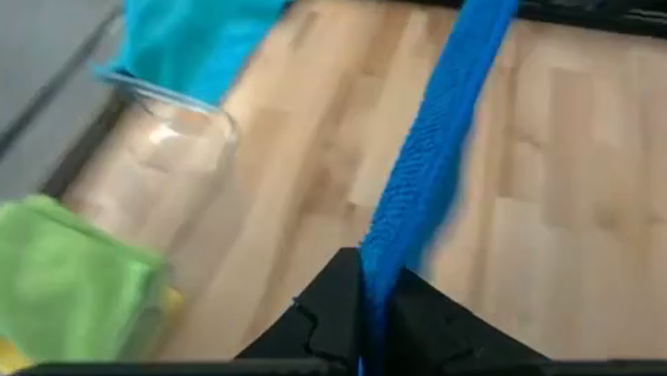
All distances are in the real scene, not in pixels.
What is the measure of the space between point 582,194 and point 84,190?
0.479 meters

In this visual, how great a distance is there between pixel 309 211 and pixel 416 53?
0.251m

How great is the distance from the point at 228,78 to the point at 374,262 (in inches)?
18.49

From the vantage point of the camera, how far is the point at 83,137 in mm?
463

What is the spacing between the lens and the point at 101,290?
30.6 centimetres

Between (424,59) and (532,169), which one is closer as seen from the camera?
(532,169)

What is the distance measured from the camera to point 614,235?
0.400 m

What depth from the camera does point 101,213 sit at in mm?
424

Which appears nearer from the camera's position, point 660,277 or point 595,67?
point 660,277

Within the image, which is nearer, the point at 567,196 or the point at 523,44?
the point at 567,196

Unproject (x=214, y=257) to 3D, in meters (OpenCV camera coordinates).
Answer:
(-0.106, 0.062, 0.397)

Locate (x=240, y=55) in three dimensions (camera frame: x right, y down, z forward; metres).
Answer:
(-0.113, -0.161, 0.544)

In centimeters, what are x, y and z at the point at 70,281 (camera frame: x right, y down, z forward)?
(-18.3, 6.5, 30.6)

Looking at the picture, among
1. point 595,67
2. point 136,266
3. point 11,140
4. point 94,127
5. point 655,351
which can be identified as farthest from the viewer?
point 11,140

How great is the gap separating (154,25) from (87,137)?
0.155 meters

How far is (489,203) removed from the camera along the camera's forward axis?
422 mm

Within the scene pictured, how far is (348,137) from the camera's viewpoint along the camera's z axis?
1.549ft

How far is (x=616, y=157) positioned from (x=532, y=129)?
0.081 meters

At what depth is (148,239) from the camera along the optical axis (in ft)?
1.338

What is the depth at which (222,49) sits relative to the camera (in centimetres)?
54.9

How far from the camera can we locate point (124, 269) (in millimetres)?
314

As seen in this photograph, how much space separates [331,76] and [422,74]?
104mm

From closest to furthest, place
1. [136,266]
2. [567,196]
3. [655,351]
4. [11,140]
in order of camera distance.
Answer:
[136,266] → [655,351] → [567,196] → [11,140]
